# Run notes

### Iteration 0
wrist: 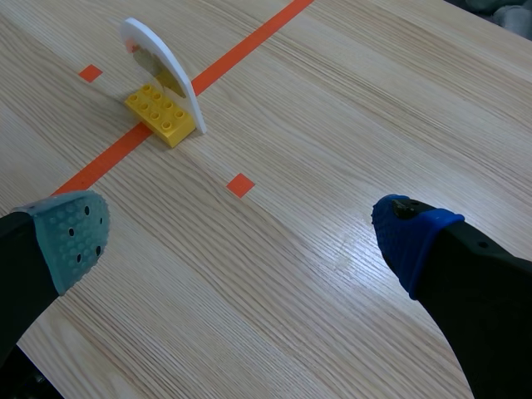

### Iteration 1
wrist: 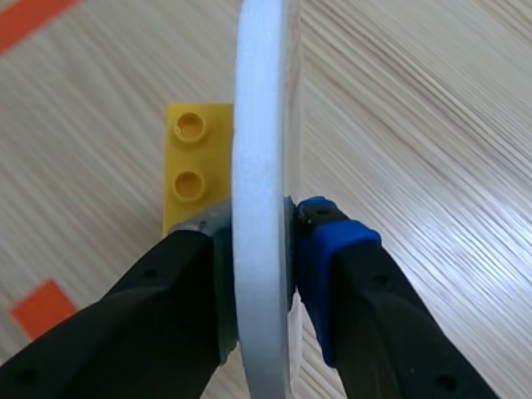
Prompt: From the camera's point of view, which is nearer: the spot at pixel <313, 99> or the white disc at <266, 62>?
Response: white disc at <266, 62>

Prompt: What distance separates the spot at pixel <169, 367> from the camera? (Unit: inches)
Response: 3.4

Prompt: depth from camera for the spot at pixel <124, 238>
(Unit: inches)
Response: 8.9

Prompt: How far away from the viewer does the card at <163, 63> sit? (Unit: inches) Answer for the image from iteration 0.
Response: 10.3

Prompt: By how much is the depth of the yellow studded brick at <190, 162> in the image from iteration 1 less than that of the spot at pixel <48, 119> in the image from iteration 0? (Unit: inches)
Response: 7.3

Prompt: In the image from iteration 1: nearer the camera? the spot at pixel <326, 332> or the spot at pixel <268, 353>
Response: spot at pixel <268, 353>

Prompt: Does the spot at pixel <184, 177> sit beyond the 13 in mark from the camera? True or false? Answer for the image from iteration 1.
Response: False.

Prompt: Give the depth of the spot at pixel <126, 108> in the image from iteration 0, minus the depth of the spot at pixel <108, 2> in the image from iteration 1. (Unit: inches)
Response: 3.0

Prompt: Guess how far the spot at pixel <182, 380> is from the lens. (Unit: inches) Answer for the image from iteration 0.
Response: 9.4

